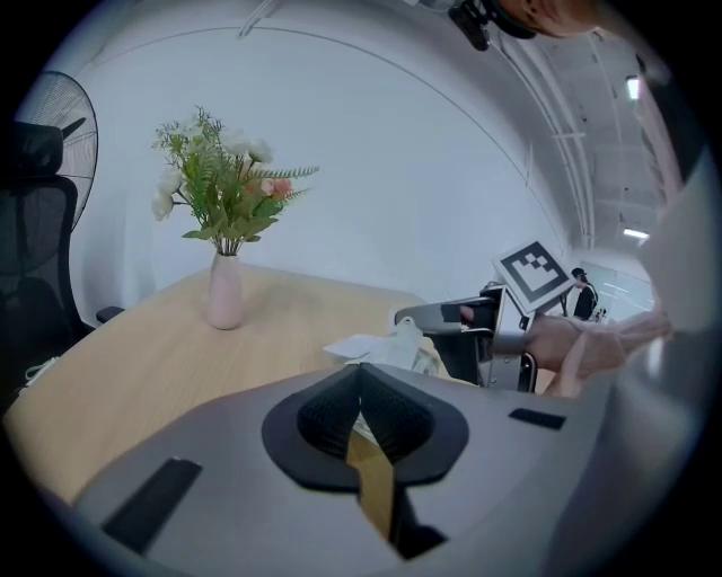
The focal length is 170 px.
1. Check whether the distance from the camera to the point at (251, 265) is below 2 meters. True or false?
true
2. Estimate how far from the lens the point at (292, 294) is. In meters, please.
0.479
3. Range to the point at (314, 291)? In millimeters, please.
560
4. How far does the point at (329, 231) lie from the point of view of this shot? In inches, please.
29.4
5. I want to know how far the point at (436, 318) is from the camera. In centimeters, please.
16.6
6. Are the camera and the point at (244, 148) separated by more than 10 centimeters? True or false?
true
